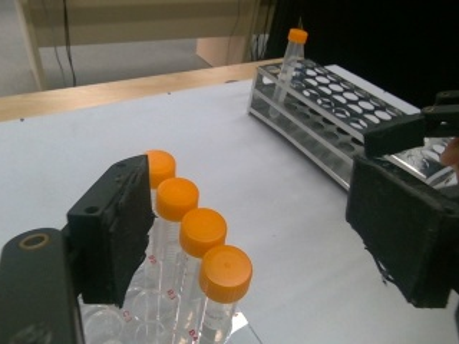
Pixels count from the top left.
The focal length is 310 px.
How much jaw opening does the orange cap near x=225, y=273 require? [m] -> It measures about 0.020 m.
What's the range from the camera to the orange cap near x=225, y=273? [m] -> 0.119 m.
